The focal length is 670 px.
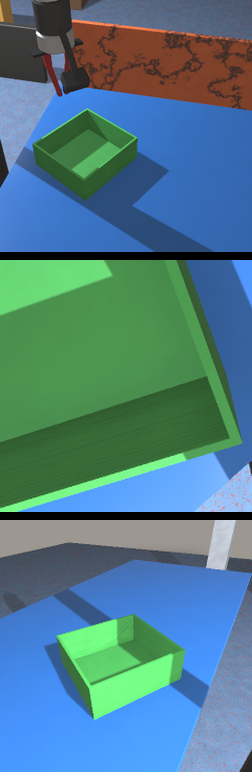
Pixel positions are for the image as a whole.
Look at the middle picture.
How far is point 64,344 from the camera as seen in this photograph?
0.457 meters

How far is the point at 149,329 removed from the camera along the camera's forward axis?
450 millimetres

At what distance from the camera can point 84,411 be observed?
0.482 m

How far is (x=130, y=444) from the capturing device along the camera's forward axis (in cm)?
42.7

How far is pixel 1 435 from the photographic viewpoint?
49.3cm

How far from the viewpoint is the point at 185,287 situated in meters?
0.348

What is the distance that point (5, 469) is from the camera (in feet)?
1.508

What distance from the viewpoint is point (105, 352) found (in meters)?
0.459
